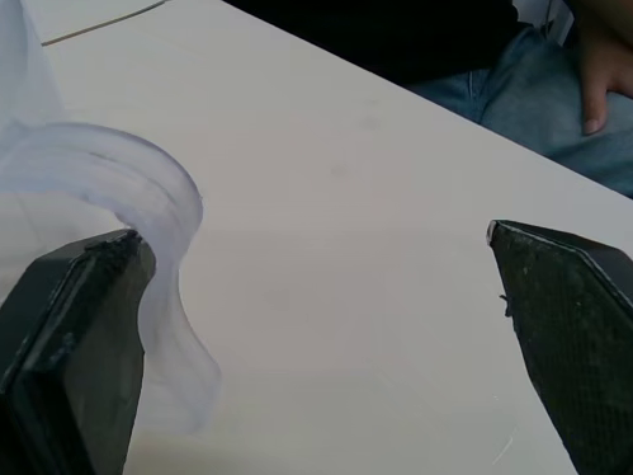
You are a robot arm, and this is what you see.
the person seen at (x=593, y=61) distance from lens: 516 mm
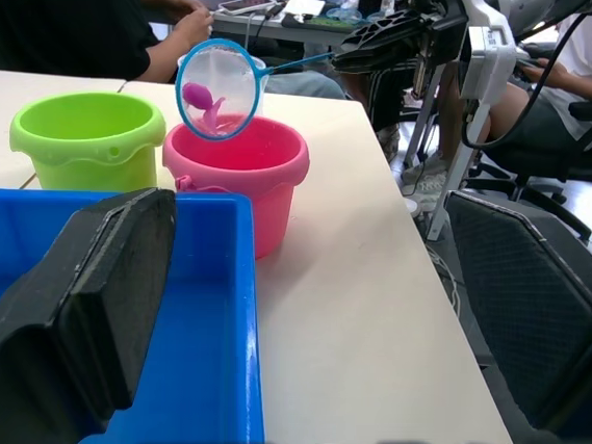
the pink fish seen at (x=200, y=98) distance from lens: 303 mm
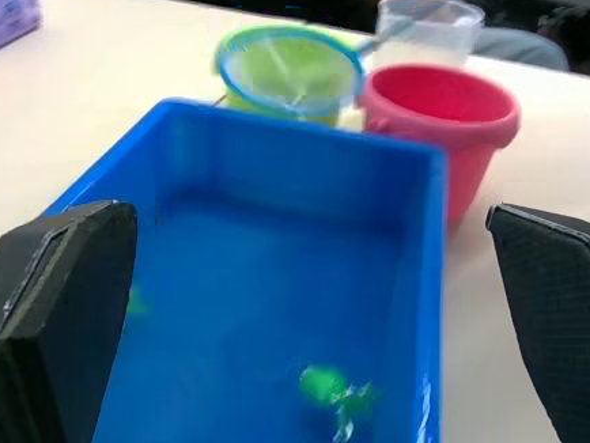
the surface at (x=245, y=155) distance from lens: 343 mm
